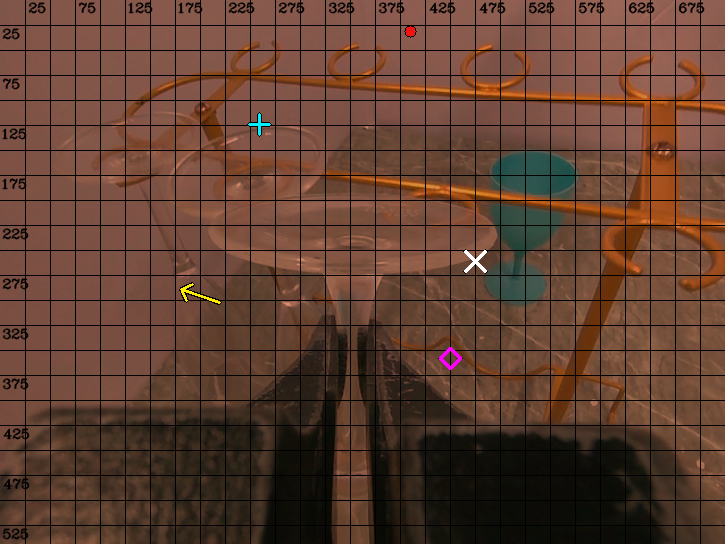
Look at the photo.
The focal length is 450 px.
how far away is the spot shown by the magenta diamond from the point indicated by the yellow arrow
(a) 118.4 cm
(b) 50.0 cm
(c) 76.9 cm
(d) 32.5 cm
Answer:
(d)
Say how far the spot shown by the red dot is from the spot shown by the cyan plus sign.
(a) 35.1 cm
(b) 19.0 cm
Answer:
(a)
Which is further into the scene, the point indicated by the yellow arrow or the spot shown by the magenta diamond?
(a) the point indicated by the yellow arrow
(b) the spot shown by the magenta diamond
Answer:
(b)
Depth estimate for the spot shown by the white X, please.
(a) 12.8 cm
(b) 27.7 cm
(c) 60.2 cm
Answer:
(c)
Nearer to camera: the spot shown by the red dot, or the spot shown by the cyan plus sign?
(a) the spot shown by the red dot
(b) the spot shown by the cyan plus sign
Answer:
(b)
